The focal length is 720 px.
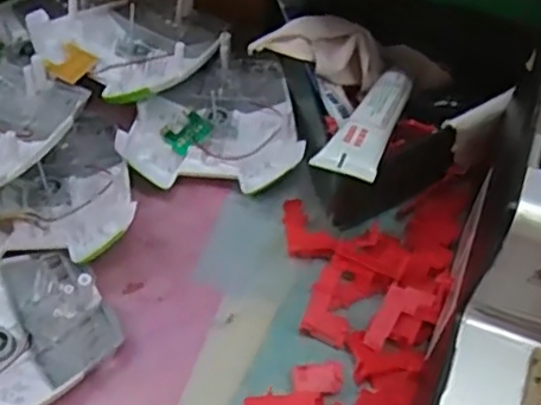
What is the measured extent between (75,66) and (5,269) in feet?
0.399

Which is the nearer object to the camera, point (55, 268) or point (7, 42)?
point (55, 268)

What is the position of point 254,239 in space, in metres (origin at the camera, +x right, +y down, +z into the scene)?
(-0.009, 0.020, 0.387)

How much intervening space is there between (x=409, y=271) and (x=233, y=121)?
138mm

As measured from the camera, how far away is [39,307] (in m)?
0.356

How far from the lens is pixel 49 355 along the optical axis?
34.6 centimetres

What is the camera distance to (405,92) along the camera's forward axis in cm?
38.8

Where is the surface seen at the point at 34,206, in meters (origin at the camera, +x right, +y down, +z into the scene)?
(-0.126, 0.002, 0.380)

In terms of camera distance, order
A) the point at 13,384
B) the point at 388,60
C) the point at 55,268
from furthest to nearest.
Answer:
the point at 388,60
the point at 55,268
the point at 13,384

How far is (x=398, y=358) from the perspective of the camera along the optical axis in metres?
0.348

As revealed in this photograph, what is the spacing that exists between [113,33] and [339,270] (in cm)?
20.3

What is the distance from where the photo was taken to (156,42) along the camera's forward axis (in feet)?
1.455

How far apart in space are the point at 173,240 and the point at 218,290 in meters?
0.041

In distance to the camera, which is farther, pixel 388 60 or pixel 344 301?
pixel 388 60

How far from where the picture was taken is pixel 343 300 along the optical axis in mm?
369

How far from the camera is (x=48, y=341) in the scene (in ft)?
1.146

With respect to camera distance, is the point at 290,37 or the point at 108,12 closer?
the point at 290,37

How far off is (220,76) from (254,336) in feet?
0.544

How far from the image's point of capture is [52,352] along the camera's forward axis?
13.67 inches

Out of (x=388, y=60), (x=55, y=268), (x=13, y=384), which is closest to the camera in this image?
(x=13, y=384)

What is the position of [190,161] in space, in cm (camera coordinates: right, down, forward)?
(-4.5, -2.3, 40.1)

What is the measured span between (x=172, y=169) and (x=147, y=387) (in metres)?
0.119

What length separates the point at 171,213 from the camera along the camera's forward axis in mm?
400
